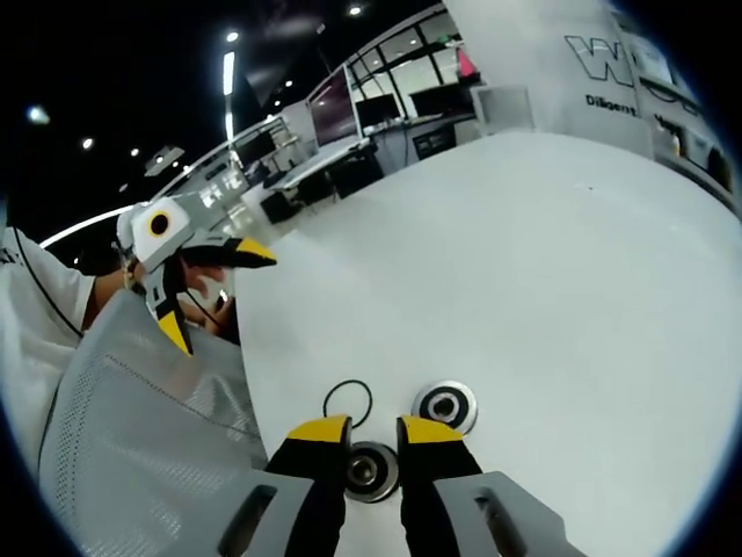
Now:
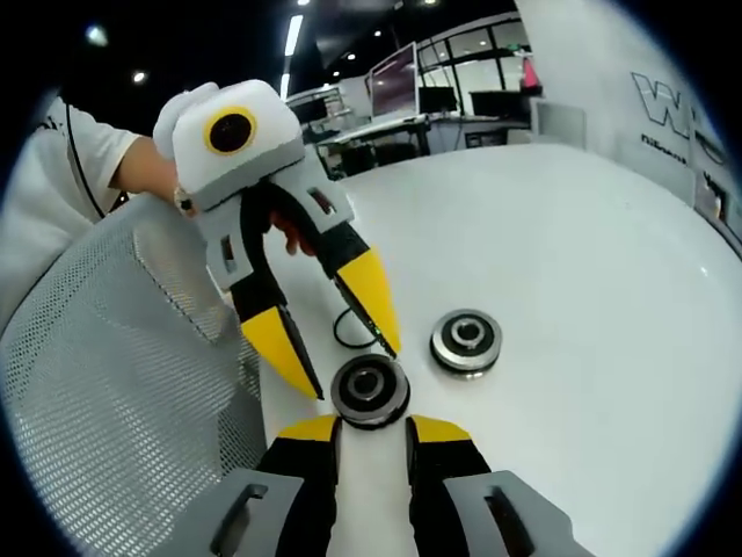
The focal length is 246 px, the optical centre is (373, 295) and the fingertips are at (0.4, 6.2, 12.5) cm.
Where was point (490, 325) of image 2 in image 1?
[465, 395]
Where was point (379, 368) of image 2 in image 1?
[370, 455]
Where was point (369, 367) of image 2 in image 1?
[361, 455]
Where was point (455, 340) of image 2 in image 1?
[432, 417]
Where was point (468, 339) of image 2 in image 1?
[445, 415]
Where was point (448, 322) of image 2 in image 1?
[424, 397]
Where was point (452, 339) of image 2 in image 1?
[430, 417]
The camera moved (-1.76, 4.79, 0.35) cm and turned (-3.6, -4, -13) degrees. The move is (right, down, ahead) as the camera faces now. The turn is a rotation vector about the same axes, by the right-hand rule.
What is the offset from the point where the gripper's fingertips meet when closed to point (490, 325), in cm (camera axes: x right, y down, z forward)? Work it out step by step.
Same point in image 1: (465, 395)
Lens distortion: too large to triangulate
Depth by eye ≈ 13.2 cm
Right of the camera ≈ 6.9 cm
Down from the camera ≈ 1.8 cm
From the fingertips = (right, down, depth) - fingertips = (6.9, 1.8, 13.2) - (0.4, 6.2, 12.5) = (6.5, -4.4, 0.7) cm
Between the fingers? no
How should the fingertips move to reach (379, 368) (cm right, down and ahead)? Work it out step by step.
Same point in image 1: (370, 455)
Lens distortion: too large to triangulate
Depth by eye ≈ 13.1 cm
Right of the camera = (x - centre x) * depth / focal length = (379 - 373) * 13.1 / 246 = 0.3 cm
Down from the camera = (y - centre y) * depth / focal length = (368 - 295) * 13.1 / 246 = 3.9 cm
From the fingertips = (right, down, depth) - fingertips = (0.3, 3.9, 13.1) - (0.4, 6.2, 12.5) = (-0.1, -2.3, 0.6) cm
Between the fingers? no
